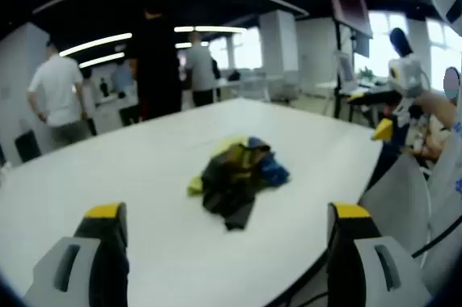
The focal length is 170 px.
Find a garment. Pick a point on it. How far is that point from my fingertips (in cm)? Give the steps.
Where the fingertips would meet: at (223, 200), depth ≈ 12.4 cm
Garment: at (238, 175), depth ≈ 39.8 cm
Ahead = object depth - fingertip depth = 39.8 - 12.4 = 27.4 cm
Right of the fingertips ≈ 3.0 cm
Down from the fingertips ≈ 4.8 cm
Straight-line distance = √(ahead² + right² + down²) = √(27.4² + 3.0² + 4.8²) = 28.0 cm
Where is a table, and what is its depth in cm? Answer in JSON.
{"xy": [154, 161], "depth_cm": 58.3}
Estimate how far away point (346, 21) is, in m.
0.58
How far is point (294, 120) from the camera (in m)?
0.85
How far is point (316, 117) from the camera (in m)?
0.86
